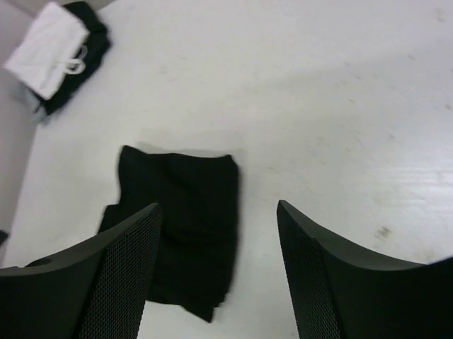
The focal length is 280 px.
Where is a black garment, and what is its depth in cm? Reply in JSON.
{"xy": [195, 190], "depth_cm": 31.7}
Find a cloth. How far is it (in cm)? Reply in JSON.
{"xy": [41, 61], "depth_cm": 54.7}
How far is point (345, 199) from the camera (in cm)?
24.0
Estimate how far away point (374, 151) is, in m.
0.235
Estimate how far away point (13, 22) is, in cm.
68.3
